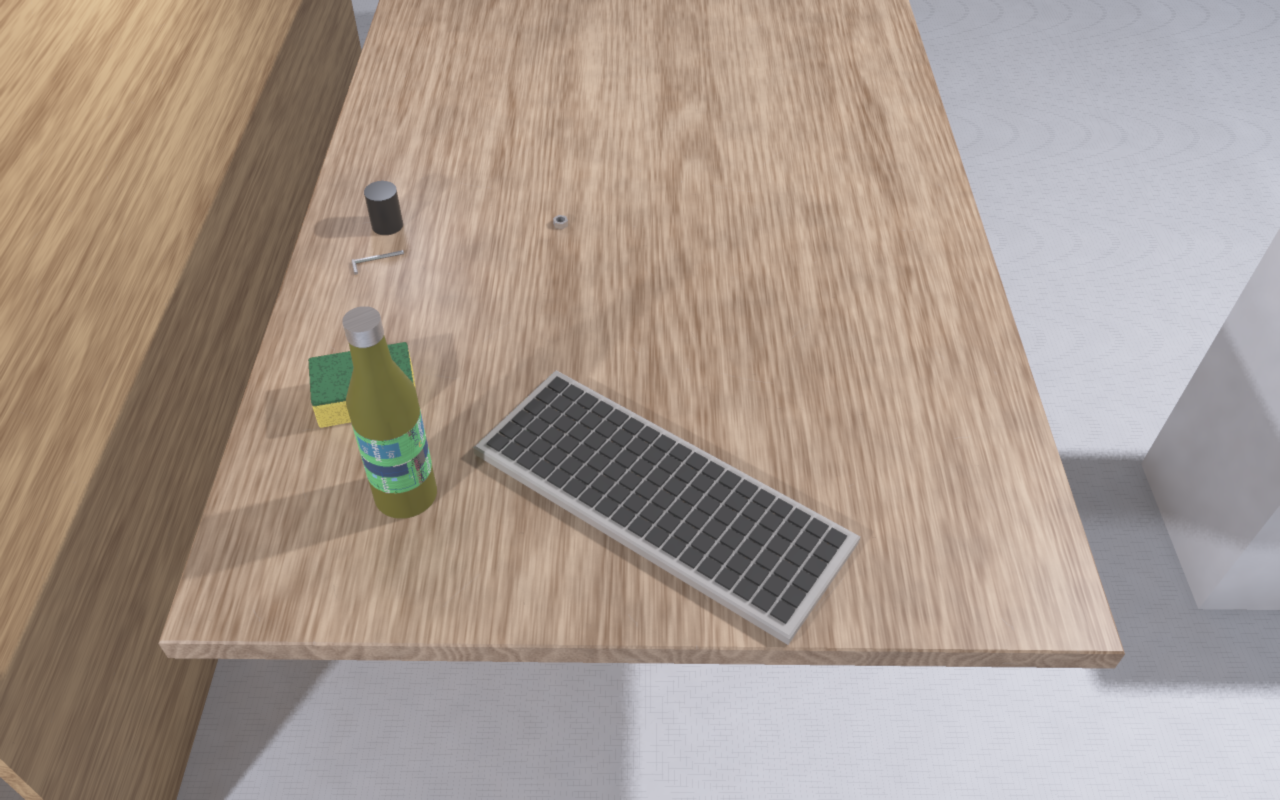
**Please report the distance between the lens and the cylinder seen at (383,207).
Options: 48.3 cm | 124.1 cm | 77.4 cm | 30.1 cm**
124.1 cm

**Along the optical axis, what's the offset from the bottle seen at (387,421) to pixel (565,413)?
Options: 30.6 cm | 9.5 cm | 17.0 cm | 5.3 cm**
17.0 cm

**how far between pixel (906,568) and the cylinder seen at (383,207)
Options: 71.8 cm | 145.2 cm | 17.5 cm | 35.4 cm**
71.8 cm

